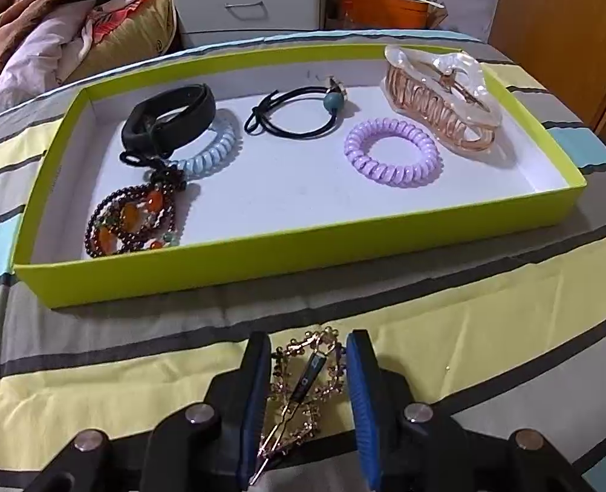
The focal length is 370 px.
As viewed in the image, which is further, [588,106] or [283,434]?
[588,106]

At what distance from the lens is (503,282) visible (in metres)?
0.16

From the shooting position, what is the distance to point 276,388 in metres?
0.13

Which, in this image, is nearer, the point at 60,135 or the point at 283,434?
the point at 283,434

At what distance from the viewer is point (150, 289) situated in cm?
14.5

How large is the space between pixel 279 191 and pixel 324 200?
0.076 feet

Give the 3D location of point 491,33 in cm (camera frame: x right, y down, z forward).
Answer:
(70.8, -79.9, 109.9)

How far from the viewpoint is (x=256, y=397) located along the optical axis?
89 mm

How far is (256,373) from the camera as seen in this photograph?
0.321ft

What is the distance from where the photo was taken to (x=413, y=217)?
13.8cm

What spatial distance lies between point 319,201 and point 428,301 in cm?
7.1

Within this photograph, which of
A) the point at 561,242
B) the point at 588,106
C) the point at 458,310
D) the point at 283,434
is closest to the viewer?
the point at 283,434

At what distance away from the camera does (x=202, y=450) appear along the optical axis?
71 mm

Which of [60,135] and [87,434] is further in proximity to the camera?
[60,135]

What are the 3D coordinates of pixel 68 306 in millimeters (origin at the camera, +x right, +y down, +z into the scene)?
(-107, 27, 144)

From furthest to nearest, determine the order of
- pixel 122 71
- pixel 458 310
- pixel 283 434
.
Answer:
pixel 122 71 > pixel 458 310 > pixel 283 434

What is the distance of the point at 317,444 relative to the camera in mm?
118

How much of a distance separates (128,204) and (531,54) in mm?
1101

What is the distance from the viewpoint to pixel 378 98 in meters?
0.24

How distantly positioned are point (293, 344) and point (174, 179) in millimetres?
98

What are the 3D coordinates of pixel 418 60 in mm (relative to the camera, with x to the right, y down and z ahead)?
(76, -122, 214)

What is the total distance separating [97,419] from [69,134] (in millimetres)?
162
